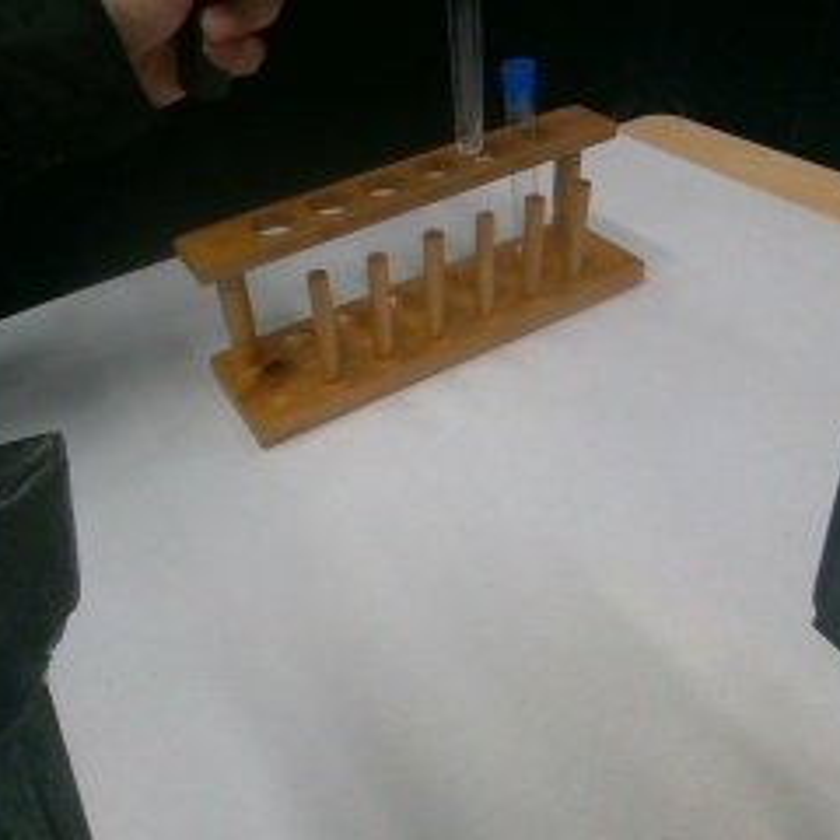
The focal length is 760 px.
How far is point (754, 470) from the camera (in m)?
0.324
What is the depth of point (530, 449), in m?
0.347
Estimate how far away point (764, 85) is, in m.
1.387
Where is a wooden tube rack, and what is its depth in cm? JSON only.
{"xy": [309, 372], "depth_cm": 38.2}
